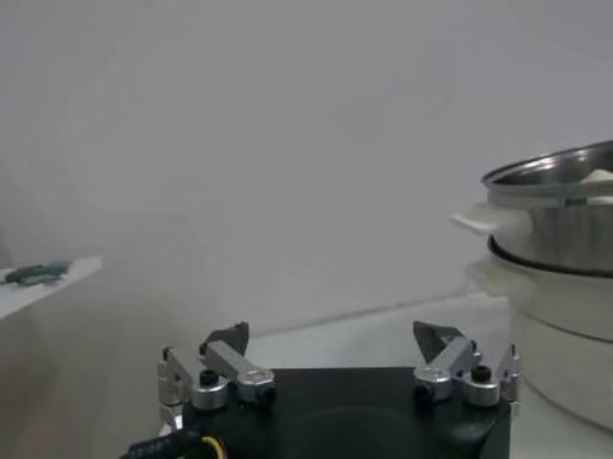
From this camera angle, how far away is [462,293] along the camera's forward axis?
699mm

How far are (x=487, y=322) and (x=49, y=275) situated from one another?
23.62 inches

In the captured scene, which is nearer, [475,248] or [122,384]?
[475,248]

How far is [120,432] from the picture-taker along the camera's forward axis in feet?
2.65

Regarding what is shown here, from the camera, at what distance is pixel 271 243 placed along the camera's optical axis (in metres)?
0.71

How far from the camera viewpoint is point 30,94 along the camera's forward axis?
2.302 feet

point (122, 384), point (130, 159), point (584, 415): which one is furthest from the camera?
point (122, 384)

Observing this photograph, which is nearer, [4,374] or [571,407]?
[571,407]

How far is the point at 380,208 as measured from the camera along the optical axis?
27.10 inches

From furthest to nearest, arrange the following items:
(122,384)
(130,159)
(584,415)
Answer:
(122,384), (130,159), (584,415)

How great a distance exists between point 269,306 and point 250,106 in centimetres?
34.4

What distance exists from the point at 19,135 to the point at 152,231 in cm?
28.5

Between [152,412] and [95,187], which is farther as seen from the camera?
[152,412]

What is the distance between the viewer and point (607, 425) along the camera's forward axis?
13.29 inches

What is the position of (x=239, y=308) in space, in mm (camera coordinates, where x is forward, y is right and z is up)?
(739, -121, -143)

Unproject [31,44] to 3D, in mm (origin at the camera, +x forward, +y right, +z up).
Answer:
(686, -459, 309)

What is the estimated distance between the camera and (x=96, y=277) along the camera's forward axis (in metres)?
0.75

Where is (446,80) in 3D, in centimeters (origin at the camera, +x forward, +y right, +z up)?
(64.5, 22.1, 23.5)

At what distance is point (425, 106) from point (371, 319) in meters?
0.36

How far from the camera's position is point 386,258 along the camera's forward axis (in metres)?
0.70

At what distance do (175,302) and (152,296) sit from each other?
43mm

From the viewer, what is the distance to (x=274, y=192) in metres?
0.70

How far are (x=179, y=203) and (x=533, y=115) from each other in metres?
0.60
